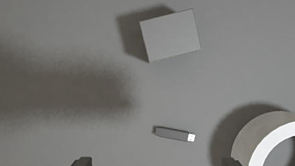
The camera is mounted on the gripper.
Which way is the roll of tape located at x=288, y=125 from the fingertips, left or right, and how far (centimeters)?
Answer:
About 12 centimeters right, I think.
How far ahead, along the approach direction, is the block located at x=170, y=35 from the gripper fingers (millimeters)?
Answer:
Around 73 millimeters forward.
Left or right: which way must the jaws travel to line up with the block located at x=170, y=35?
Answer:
From what I can see, right.
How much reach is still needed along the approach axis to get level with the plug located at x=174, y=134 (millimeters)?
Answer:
That'd be 106 millimeters.
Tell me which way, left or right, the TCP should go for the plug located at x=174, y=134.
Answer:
Confirmed: right.
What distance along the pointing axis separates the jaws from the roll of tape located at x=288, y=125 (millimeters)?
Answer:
67 millimeters more.
